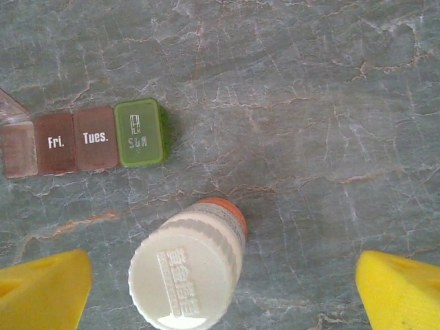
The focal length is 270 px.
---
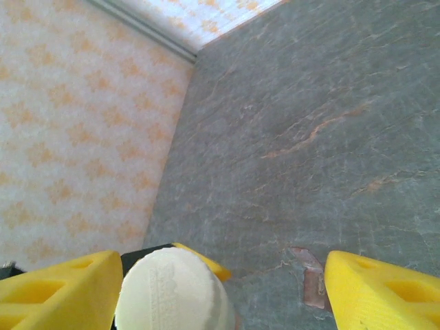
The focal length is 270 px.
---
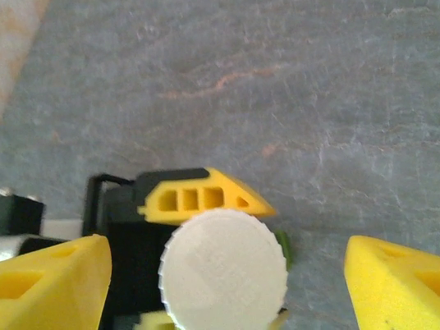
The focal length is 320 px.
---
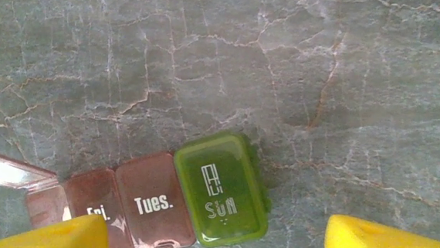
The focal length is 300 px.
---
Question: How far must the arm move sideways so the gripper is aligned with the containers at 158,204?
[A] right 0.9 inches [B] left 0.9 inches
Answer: B

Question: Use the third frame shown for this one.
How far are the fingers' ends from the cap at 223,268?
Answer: 0.5 inches.

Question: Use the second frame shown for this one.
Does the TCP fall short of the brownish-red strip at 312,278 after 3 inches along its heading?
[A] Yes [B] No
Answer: A

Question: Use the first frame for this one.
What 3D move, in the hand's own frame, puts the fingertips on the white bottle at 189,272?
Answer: Left 0.5 inches / down 0.3 inches / forward 0.1 inches.

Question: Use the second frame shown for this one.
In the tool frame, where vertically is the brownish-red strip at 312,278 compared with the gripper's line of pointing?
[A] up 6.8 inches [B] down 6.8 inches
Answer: B

